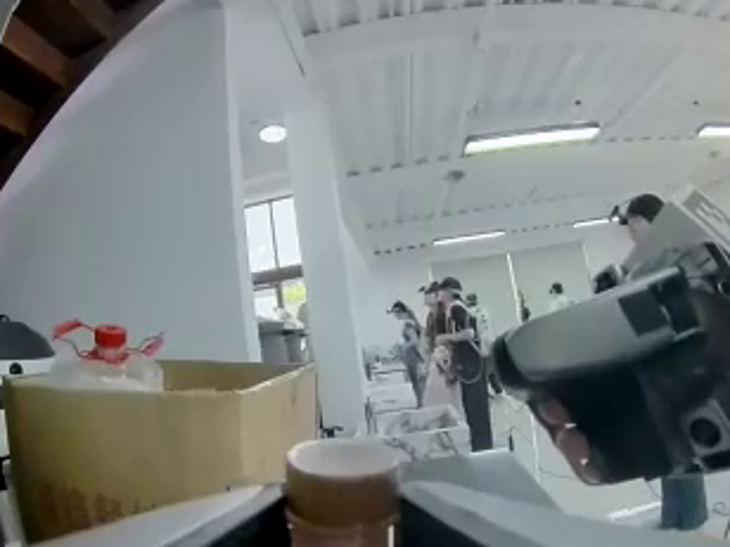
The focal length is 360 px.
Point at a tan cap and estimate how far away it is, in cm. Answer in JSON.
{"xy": [340, 484], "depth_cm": 9.7}
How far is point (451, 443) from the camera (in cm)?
128.2
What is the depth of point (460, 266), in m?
4.97
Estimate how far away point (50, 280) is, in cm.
126.0
